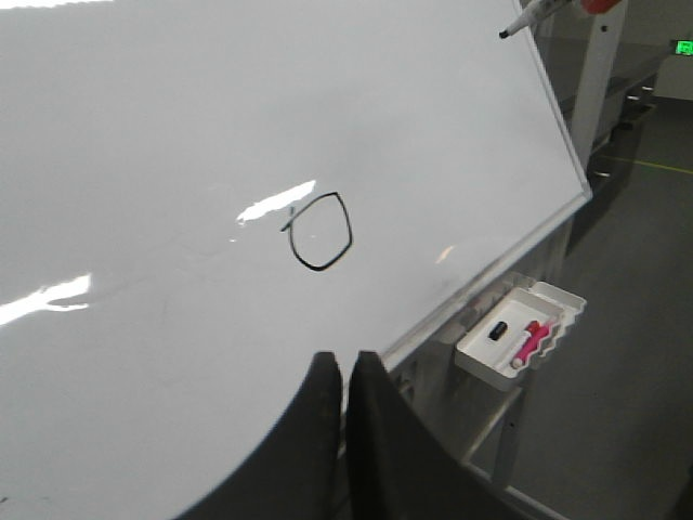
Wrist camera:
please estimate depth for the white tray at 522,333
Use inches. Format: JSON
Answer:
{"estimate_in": 30.4}
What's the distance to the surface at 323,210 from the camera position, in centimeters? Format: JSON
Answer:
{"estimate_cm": 46.9}
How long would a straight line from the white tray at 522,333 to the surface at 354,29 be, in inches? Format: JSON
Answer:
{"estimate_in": 19.1}
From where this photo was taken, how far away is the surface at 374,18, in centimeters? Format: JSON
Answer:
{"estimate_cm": 56.4}
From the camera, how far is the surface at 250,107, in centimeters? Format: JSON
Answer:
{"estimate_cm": 43.5}
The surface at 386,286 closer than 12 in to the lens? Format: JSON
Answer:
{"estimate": false}
